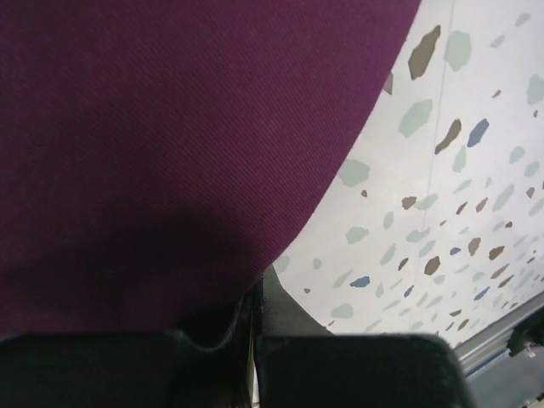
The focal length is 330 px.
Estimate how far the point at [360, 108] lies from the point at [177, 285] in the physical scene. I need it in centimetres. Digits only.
7.4
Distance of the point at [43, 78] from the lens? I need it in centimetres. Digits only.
7.3
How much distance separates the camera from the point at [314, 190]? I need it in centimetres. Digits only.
9.9
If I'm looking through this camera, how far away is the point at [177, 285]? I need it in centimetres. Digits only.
9.5
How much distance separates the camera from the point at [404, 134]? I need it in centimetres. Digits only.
15.2
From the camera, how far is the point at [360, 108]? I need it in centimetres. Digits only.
9.8
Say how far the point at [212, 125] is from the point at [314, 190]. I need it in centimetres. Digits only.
3.5
